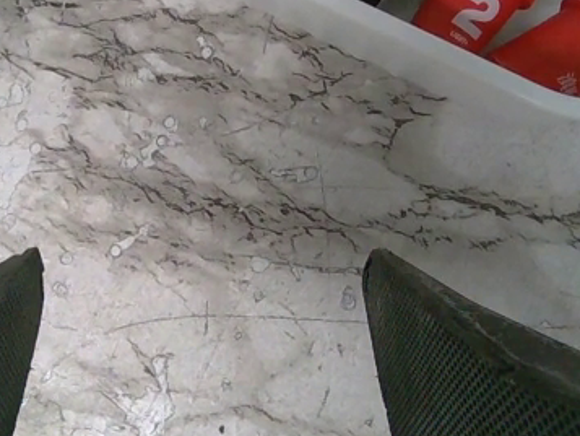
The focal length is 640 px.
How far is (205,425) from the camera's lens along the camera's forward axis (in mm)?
244

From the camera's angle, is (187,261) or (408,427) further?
(187,261)

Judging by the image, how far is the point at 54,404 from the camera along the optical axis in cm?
24.3

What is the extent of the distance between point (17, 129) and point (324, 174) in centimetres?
12.6

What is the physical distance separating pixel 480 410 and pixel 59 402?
19.6cm

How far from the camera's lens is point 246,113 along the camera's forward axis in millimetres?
252

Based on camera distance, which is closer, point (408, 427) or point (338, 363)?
point (408, 427)

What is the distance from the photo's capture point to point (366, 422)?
0.802 feet

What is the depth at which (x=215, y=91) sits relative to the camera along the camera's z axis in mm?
252

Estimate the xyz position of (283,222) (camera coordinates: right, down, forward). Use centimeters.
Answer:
(-0.3, 0.1, 24.9)

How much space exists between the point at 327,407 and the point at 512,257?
0.292 ft

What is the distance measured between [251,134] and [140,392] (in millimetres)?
109

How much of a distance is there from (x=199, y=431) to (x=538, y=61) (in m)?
0.181

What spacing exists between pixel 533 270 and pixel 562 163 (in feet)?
0.138

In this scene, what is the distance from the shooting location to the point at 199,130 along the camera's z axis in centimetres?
25.1

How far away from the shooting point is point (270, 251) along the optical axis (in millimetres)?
248

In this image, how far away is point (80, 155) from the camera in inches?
9.84

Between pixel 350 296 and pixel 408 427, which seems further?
pixel 350 296

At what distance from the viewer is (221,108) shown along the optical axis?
0.827 ft

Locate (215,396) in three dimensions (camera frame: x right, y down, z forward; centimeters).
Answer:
(-2.9, 6.8, 24.4)

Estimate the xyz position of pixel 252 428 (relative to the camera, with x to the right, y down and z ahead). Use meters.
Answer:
(-0.015, 0.079, 0.244)
